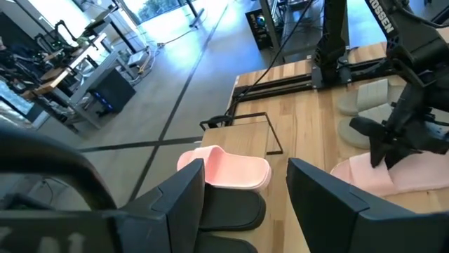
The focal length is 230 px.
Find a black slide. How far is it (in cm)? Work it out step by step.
Position in the image: (234, 207)
Opposite edges: (230, 230), (236, 189)
Size in pixels = √((236 - 230)² + (230 - 189)²) = 41 px
Real size ≈ 8.1 cm
Distance = focal length · real size / size in pixels = 230 · 8.1 / 41 = 45.4 cm
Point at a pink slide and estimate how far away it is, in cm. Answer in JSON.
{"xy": [236, 171], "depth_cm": 50.6}
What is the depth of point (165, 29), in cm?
485.8
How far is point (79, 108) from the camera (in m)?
3.13
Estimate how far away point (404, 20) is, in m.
0.40
